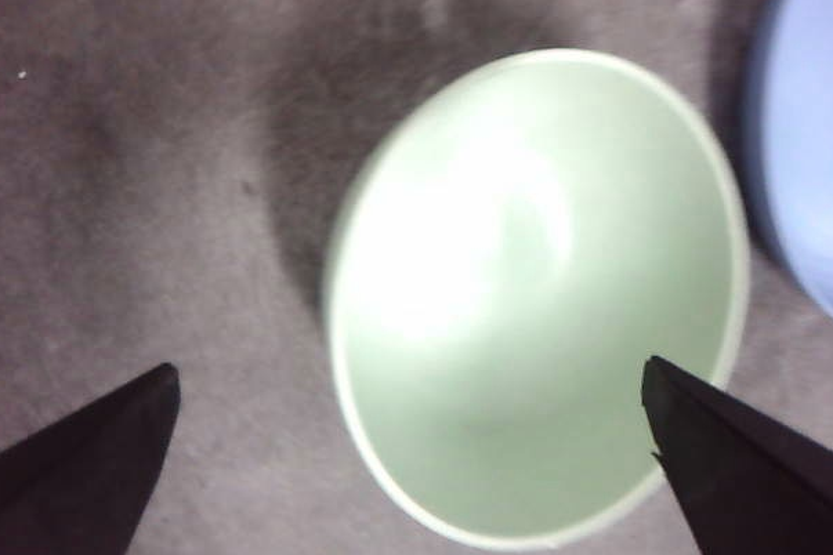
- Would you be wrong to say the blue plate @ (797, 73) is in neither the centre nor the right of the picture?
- yes
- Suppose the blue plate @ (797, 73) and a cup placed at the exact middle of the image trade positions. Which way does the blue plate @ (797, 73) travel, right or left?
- left
